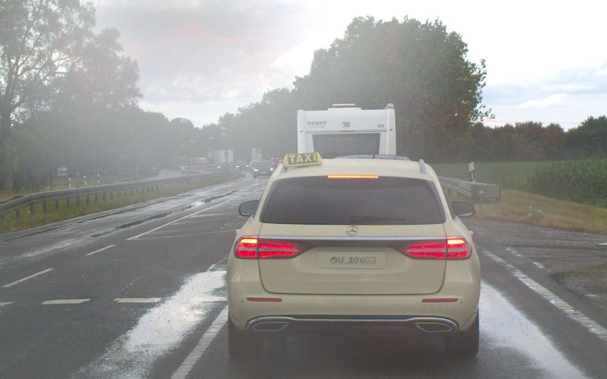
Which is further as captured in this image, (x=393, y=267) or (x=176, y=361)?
(x=176, y=361)

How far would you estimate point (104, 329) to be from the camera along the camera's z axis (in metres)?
12.9

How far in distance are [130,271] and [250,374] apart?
1008 cm

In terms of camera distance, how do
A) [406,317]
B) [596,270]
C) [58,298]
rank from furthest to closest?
[596,270] > [58,298] > [406,317]

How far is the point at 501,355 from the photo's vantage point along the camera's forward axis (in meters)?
10.3

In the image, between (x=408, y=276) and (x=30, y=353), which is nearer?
(x=408, y=276)

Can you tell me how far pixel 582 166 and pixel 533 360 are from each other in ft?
204

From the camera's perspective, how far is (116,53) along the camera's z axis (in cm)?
6313

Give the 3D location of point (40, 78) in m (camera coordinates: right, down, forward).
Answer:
(-11.82, -4.97, 66.76)

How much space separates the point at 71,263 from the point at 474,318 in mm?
12870

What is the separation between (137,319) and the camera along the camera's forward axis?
13633mm

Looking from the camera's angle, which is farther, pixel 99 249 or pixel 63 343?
pixel 99 249

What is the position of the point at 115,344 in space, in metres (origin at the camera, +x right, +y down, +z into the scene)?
(-1.50, 1.22, 11.88)

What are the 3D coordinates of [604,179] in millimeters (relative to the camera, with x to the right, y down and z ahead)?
(12179, -395, 59839)

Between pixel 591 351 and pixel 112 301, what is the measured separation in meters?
5.75

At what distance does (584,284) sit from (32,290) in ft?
21.2

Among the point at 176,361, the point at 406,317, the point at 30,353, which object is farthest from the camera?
the point at 30,353

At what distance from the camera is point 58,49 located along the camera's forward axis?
66.5 meters

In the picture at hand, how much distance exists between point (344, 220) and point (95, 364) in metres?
2.15

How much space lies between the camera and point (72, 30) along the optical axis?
62161 millimetres

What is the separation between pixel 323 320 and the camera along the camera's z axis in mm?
9859

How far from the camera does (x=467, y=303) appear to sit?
9.90 metres

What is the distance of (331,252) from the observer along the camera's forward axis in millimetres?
9966
